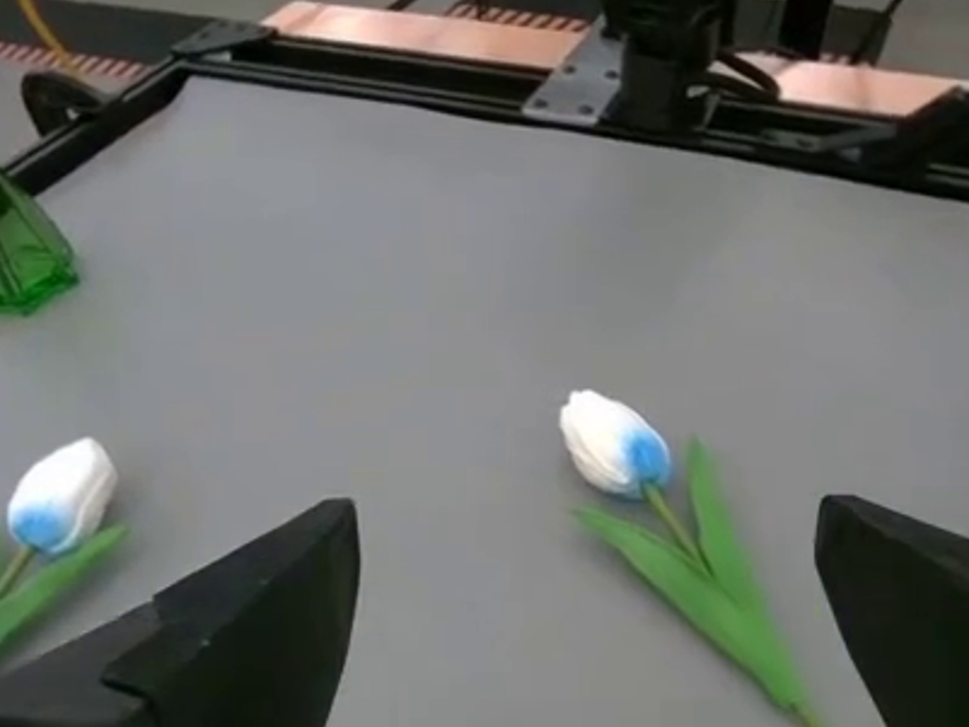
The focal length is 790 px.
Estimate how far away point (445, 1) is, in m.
2.935
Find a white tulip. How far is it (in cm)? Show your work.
Location: (56, 508)
Edges: (32, 467), (95, 530)
Size in the image = sqrt((95 - 32)^2 + (530 - 467)^2) = 89 px
Physical size ≈ 3.5 cm
Depth = focal length * physical size / size in the image = 790 * 3.5 / 89 = 31.1 cm
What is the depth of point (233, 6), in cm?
309.4
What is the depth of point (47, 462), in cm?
31.1
